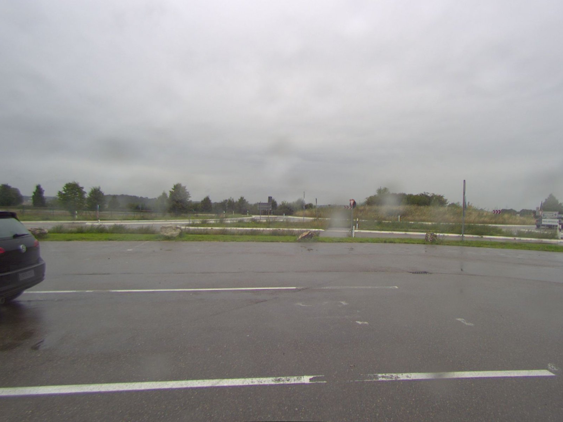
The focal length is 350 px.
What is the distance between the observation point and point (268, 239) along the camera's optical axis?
14807 mm

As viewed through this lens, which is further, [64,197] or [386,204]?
[386,204]

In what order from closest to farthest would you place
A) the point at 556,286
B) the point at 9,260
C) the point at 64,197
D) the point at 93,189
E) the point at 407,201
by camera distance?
1. the point at 9,260
2. the point at 556,286
3. the point at 64,197
4. the point at 407,201
5. the point at 93,189

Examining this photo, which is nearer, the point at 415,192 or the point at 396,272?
the point at 396,272

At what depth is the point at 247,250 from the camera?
37.7ft

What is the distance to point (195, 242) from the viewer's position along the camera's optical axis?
518 inches

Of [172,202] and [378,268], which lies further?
[172,202]

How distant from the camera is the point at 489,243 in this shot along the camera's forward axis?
15.0 meters

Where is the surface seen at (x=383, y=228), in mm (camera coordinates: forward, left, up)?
(34082, -10119, -1654)

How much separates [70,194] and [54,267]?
1830 inches

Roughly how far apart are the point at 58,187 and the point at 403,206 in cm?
5139

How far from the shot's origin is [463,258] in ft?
34.4

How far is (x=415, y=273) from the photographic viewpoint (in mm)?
8083

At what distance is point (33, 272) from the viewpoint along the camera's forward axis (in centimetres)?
472

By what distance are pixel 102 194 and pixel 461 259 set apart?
3098 inches

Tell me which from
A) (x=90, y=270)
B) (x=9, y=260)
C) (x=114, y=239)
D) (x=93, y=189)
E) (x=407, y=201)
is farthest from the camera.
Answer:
(x=93, y=189)

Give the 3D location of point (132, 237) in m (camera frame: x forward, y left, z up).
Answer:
(14.60, 6.24, -1.06)

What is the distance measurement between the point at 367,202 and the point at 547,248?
189ft

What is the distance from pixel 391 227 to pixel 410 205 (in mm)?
27878

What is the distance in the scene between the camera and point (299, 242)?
15.4 metres

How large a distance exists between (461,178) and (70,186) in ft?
153

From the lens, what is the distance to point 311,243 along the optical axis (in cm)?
1559

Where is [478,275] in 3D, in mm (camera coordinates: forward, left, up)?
(8064, -4634, -1449)
